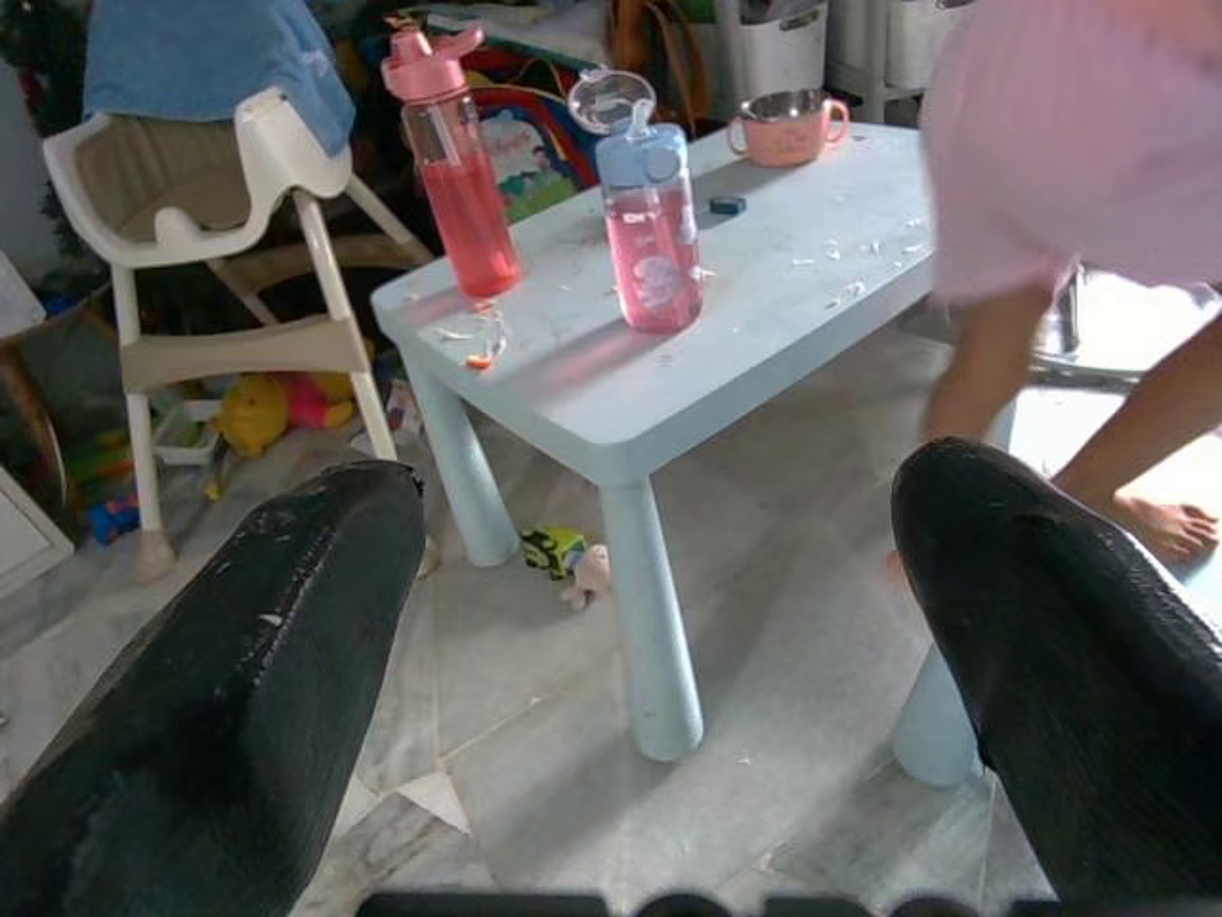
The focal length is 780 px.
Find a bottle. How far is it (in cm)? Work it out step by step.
Position in the image: (422, 71)
Edges: (431, 47), (470, 294)
Size in the image = √((470 − 431)² + (294 − 47)²) = 250 px
Real size ≈ 25.0 cm
Distance from the camera = focal length × real size ÷ size in the image = 780 × 25.0 ÷ 250 = 78.0 cm
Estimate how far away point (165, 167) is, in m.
1.232
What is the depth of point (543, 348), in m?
0.766
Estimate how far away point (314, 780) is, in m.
0.069
